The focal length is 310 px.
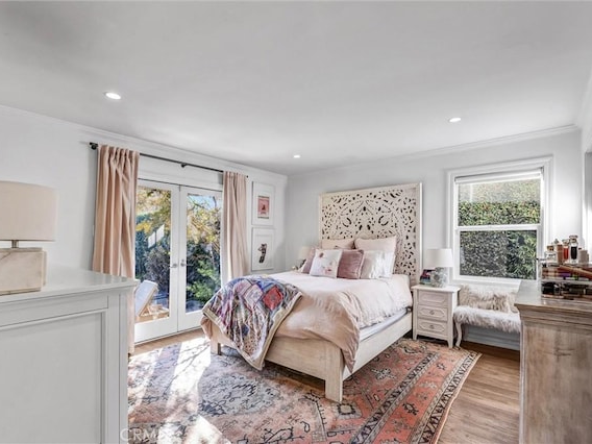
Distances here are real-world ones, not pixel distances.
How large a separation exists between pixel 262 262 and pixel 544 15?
446 centimetres

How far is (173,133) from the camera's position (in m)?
3.41

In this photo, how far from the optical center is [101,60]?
78.9 inches

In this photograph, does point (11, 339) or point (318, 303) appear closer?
point (11, 339)

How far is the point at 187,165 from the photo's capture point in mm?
4176

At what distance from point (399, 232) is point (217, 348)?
2731mm

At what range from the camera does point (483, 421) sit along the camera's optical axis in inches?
82.1

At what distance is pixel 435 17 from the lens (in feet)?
5.10

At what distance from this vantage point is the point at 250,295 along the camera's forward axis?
9.68 ft

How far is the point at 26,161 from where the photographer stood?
2884mm

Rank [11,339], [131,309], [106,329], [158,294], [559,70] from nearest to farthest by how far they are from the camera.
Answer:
[11,339] < [106,329] < [559,70] < [131,309] < [158,294]

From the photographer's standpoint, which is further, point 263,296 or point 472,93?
point 263,296

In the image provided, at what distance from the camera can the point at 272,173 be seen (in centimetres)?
542

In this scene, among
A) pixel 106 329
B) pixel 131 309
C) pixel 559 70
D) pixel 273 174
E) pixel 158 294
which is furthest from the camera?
pixel 273 174

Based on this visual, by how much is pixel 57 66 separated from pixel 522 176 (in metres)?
4.42

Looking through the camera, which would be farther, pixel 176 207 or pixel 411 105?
pixel 176 207

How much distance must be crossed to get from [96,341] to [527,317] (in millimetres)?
1841

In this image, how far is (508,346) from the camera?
11.2 ft

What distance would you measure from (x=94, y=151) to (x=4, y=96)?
0.86 meters

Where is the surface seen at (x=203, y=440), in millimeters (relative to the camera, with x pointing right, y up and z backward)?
(-571, -1357, -1935)

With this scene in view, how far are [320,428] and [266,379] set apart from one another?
80cm

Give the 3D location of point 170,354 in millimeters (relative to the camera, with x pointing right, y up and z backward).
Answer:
(-1323, -1403, -3296)

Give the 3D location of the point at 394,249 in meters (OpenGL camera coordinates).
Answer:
(1.32, -0.37, -4.12)
